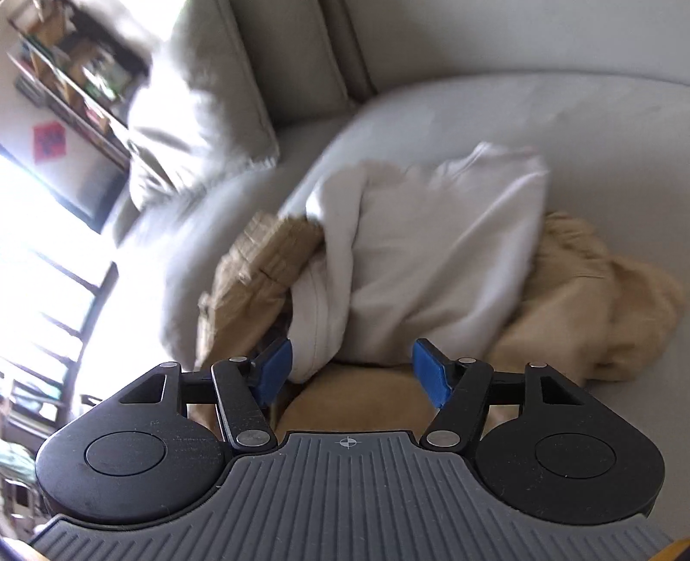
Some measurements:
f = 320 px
Input: Where in the image do you see the white garment, and how far from the camera (in millimetres)?
Output: (431, 258), 197 mm
Input: Are the camera and the point at (499, 141) separated by more than 400 mm? True or false?
Output: False
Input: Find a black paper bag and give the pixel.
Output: I can't tell, because I don't see any black paper bag.
Input: Is the point at (475, 48) nearer to the point the photo was taken from than the point at (466, 381)? True or false?
Output: False
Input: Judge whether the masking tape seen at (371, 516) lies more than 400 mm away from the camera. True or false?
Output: I don't see the masking tape anywhere in the frame.
